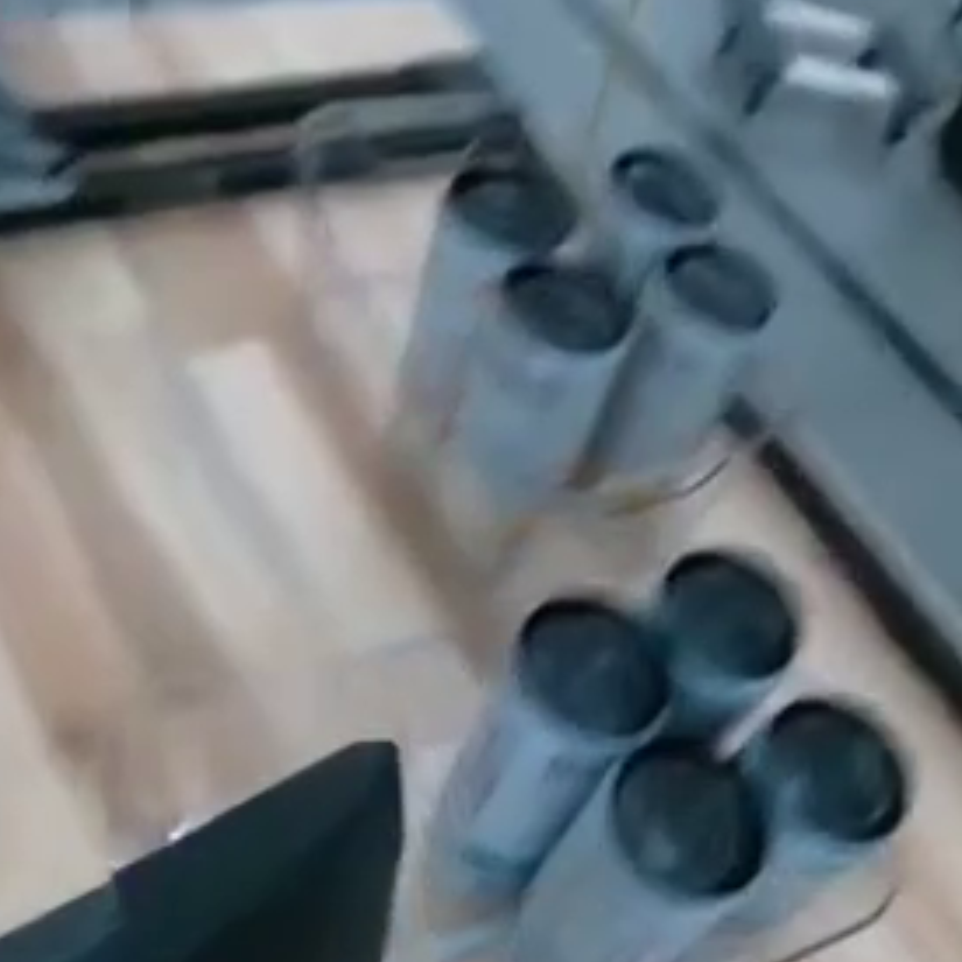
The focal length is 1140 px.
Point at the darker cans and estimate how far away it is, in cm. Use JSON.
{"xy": [659, 753], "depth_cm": 36.0}
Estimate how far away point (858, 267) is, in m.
2.363
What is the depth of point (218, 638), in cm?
51.0
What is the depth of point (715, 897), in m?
0.339
